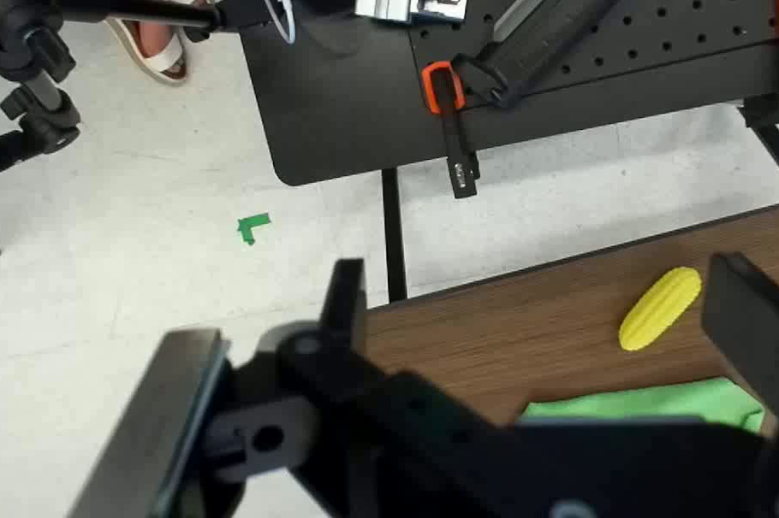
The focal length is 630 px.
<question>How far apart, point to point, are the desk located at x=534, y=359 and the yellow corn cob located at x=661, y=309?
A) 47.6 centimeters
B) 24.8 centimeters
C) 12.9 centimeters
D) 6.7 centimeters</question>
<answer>C</answer>
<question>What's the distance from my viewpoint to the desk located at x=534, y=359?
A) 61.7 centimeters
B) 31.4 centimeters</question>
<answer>A</answer>
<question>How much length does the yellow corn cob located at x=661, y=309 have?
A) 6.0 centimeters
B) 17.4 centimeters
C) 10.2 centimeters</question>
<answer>C</answer>
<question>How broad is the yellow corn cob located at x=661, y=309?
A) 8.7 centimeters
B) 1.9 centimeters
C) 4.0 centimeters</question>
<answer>C</answer>
